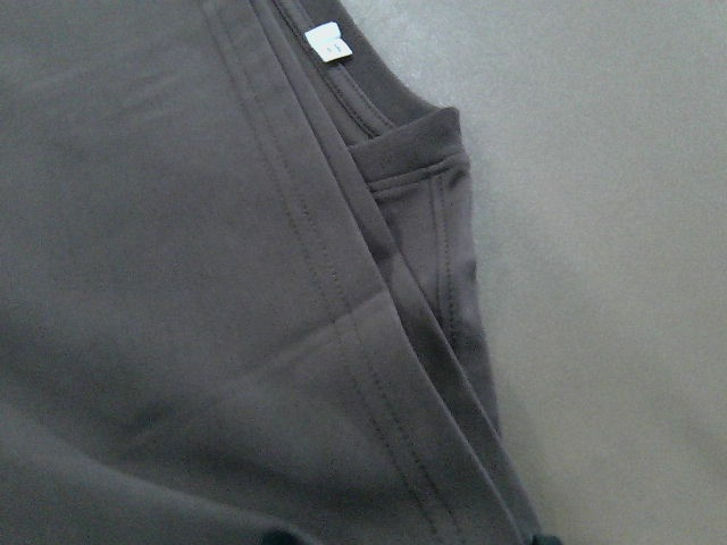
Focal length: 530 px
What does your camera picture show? It shows a folded dark grey garment with stitched hems and a small white tag, lying on a light-coloured surface.
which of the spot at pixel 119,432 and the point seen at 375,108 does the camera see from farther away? The point seen at 375,108
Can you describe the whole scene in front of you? A dark grey piece of clothing lies folded on a plain, pale surface. Its edges have double lines of stitching, and a small white tag shows near the top. The pale surface is bare on the right side.
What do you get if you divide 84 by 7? 84 divided by 7 is 12.
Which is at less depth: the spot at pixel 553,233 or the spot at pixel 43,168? The spot at pixel 553,233
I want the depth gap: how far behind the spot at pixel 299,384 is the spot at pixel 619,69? 1.1 inches
